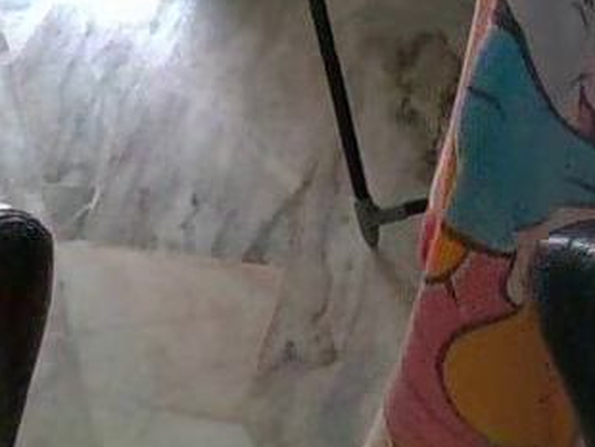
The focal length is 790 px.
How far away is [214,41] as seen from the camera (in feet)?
3.985

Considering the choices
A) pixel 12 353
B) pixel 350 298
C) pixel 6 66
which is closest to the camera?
pixel 12 353

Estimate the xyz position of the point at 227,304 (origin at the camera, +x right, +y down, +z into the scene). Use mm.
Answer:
(-83, 95, 920)

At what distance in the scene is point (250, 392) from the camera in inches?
33.48

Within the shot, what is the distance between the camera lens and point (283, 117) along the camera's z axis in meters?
1.084

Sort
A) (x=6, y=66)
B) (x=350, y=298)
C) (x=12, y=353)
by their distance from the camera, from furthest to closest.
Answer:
(x=6, y=66) > (x=350, y=298) > (x=12, y=353)

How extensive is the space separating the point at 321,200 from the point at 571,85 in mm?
809

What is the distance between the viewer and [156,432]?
84.4 centimetres

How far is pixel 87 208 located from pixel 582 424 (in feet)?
3.321

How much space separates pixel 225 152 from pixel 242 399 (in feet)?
1.187

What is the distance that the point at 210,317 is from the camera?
35.96 inches

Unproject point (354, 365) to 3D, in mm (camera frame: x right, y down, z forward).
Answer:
(60, 152, 847)

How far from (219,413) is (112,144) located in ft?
1.501

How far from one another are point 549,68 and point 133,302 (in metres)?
0.833

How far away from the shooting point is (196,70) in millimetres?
1180

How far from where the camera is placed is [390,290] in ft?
2.922

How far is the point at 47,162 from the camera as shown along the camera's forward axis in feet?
3.688

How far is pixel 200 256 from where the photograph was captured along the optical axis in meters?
0.969

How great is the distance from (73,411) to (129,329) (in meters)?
0.114

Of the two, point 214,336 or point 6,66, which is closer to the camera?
point 214,336

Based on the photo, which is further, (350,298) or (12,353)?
(350,298)

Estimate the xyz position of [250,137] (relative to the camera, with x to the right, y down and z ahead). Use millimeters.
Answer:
(-65, -119, 1072)
